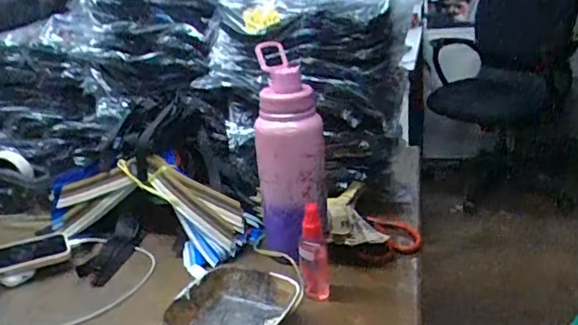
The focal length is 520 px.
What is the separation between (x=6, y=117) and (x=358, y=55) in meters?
0.70

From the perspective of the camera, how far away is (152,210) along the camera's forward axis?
79.2 centimetres

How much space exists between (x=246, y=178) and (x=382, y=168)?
0.733 ft

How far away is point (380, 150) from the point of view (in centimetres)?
78.4

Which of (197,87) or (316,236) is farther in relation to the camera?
(197,87)

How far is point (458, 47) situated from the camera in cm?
230.4

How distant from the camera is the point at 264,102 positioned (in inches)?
25.50

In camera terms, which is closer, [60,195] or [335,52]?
[335,52]

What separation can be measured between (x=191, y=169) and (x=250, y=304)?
27.9cm

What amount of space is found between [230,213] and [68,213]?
0.29 metres

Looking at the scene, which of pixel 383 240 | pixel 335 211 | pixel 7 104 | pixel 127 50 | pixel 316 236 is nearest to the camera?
pixel 316 236

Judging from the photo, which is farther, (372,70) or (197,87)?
(197,87)

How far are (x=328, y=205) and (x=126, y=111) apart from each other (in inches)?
15.79

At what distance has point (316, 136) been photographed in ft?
2.11

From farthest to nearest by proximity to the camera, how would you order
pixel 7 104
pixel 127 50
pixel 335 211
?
pixel 7 104 > pixel 127 50 > pixel 335 211

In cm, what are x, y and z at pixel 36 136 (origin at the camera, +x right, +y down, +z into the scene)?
(-49.2, -5.1, 100.7)

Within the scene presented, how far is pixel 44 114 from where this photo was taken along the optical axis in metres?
0.98

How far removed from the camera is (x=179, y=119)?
31.43 inches

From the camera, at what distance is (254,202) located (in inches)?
32.11

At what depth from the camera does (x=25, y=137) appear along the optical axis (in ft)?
3.32

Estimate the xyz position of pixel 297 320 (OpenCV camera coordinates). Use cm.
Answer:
(0.9, 18.0, 59.0)

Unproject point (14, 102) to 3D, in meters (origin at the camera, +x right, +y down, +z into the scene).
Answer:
(-0.523, -0.114, 0.983)

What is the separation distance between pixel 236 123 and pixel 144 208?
19.4 centimetres
